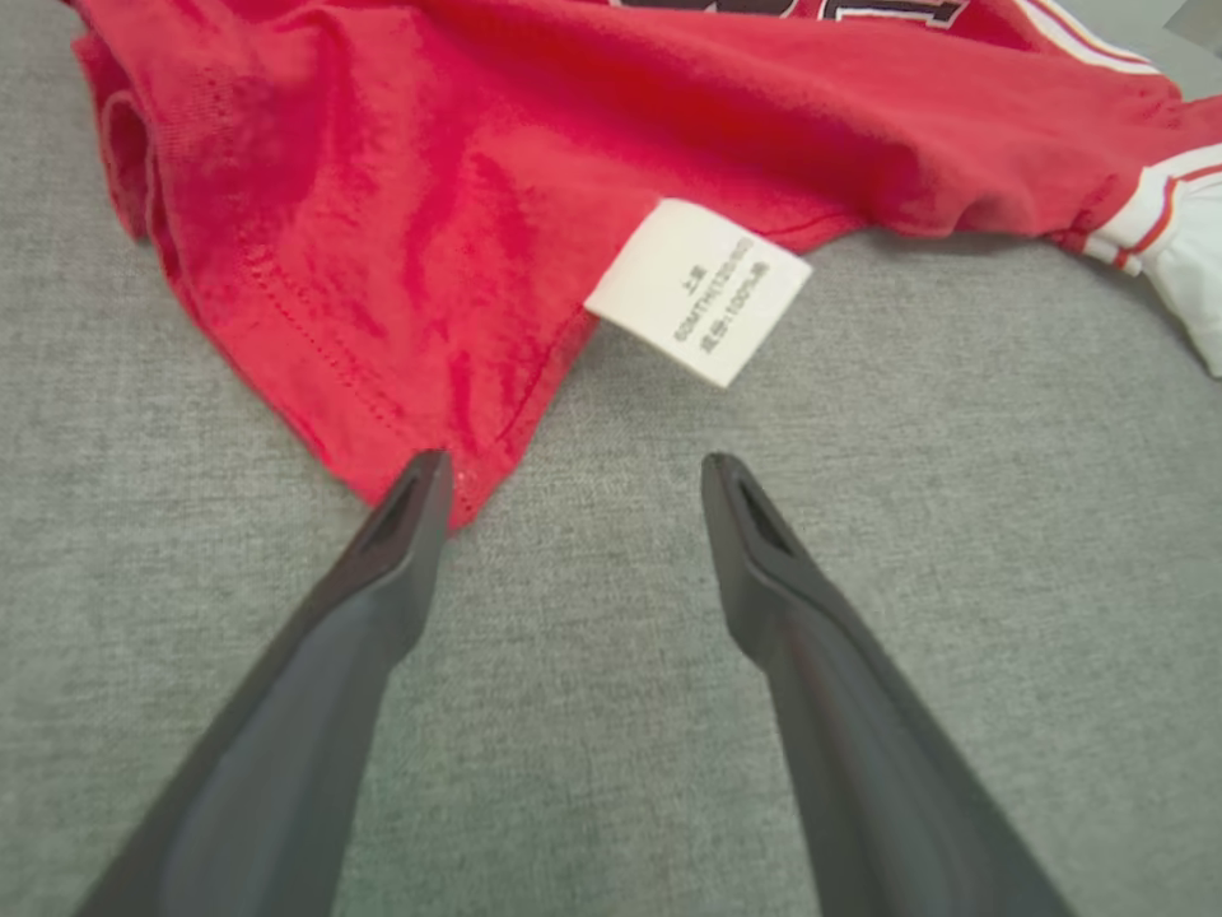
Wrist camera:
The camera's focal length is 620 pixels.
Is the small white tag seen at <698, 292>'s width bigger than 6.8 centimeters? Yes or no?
No.
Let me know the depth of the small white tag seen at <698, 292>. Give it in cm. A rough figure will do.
10
